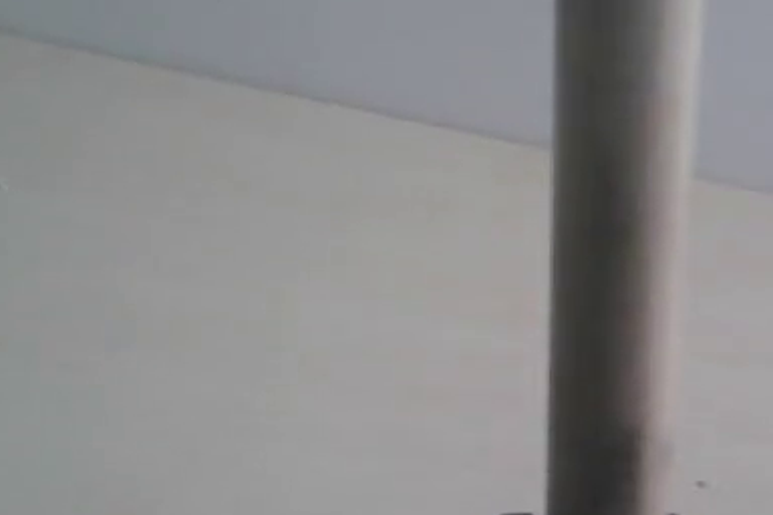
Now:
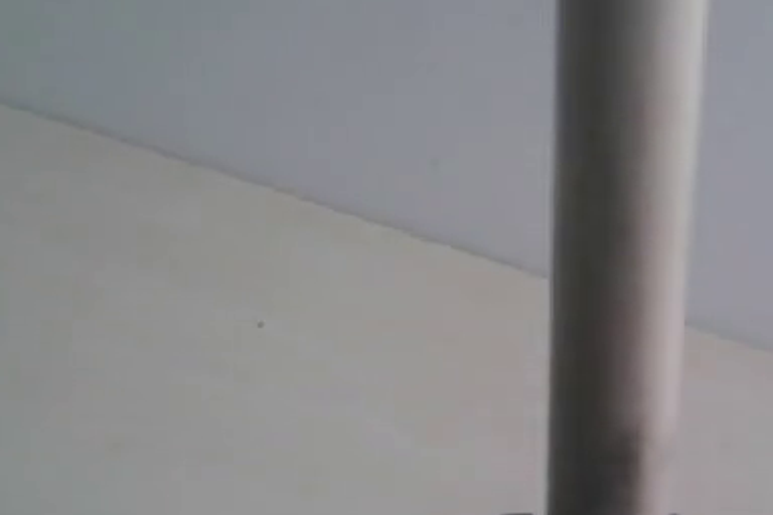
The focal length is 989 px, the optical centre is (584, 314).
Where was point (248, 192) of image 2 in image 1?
out of view
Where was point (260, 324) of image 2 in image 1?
[0, 188]
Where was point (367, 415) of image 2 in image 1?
[147, 275]
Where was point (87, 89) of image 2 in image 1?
out of view
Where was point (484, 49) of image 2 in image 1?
out of view
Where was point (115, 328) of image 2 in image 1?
out of view
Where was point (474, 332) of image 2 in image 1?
[283, 176]
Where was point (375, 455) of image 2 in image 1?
[159, 319]
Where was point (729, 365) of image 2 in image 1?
hidden
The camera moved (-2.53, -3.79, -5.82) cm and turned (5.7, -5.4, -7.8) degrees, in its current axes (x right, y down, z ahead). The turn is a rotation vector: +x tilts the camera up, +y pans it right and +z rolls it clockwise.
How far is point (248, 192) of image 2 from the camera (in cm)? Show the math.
Match in image 1: out of view, so can't triangulate
Depth ≈ 52.0 cm
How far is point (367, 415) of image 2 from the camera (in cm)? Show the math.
Match in image 1: (147, 275)
Lens distortion: small
Corrected for the turn = (147, 275) rotated by (-5.7, 5.4, 7.8) degrees = (257, 322)
Parallax in x = 257 − 367 = -110 px
Pixels from centre = 257 − 584 = -327 px
Depth = (focal length × move right − pixels from centre × move ahead) / parallax = (989 × (-2.53) − (-327) × (-5.82)) / (-110) = (-2502.17 − 1903.14) / (-110) = -4405.31 / (-110) = 40.0 cm
